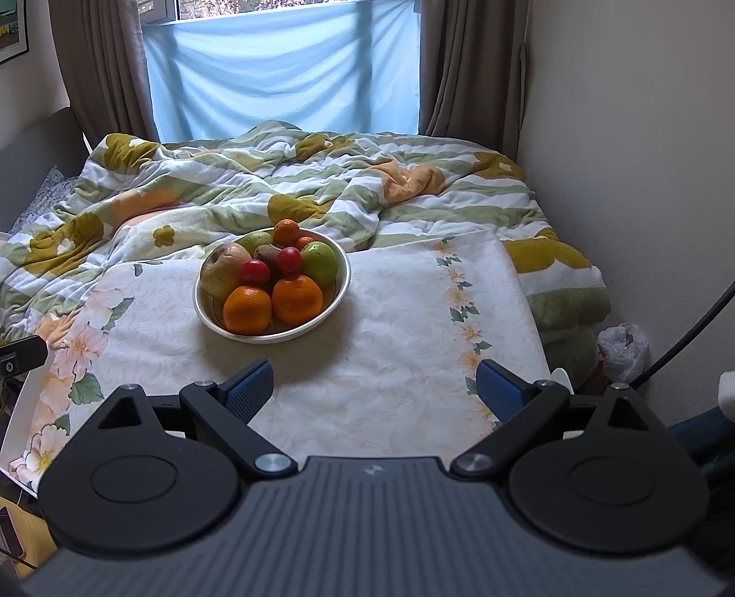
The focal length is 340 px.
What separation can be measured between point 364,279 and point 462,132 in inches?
46.16

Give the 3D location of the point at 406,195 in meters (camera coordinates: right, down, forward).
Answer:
(0.094, -0.243, 0.908)

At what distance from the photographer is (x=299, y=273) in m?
0.370

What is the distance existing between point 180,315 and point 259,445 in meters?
0.389

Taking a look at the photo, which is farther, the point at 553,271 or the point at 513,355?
the point at 553,271

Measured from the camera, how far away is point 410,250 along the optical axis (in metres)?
0.489

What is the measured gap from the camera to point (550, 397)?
0.081 metres

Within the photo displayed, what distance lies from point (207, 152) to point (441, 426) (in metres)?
1.109

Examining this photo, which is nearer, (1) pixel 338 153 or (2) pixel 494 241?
(2) pixel 494 241

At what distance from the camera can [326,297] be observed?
1.270 feet

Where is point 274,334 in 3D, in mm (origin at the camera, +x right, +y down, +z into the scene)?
(-97, 49, 327)

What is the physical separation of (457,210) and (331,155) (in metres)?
0.480

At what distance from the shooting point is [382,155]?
3.334ft

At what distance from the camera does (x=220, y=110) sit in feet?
4.388

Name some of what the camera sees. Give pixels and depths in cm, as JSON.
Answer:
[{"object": "large blemished apple", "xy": [222, 271], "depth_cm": 35.3}, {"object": "white bowl", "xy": [342, 285], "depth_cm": 38.4}, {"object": "plastic bag", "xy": [623, 344], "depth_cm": 64.0}, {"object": "rumpled floral quilt", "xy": [322, 183], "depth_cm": 96.0}, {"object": "floral cloth", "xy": [404, 321], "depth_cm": 38.5}, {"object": "wall", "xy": [642, 137], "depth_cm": 55.5}]

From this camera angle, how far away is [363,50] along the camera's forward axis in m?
1.211

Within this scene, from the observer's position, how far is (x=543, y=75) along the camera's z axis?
36.80 inches

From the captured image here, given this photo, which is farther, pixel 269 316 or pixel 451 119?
pixel 451 119
